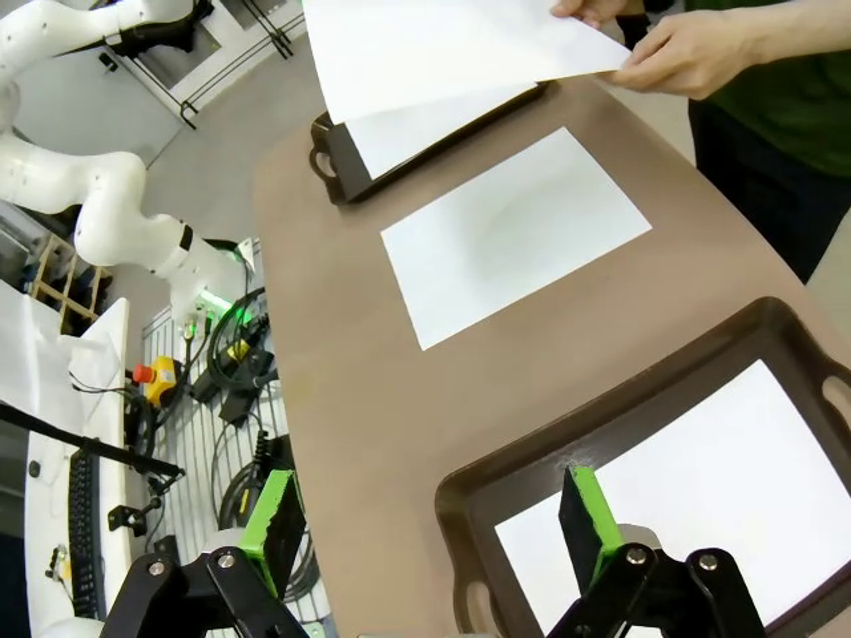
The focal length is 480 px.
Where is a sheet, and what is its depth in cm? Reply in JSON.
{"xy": [536, 218], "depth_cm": 56.0}
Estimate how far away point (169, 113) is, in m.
3.90
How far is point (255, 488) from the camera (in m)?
0.67
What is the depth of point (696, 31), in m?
0.31
